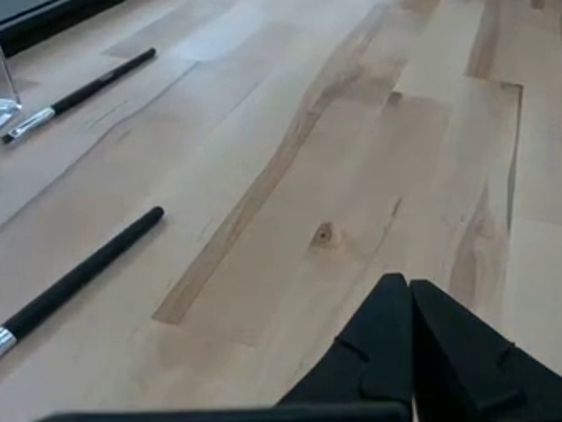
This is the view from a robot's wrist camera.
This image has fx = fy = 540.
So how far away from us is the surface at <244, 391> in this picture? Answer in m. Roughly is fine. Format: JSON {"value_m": 0.19}
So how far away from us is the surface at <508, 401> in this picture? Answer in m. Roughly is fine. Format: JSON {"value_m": 0.06}
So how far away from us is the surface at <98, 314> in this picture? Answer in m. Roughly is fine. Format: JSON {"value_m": 0.22}
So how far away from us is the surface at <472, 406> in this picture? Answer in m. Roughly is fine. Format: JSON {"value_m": 0.06}
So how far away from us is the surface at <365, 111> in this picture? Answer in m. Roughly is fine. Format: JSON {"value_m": 0.34}
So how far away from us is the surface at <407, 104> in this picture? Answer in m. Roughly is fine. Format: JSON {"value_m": 0.34}
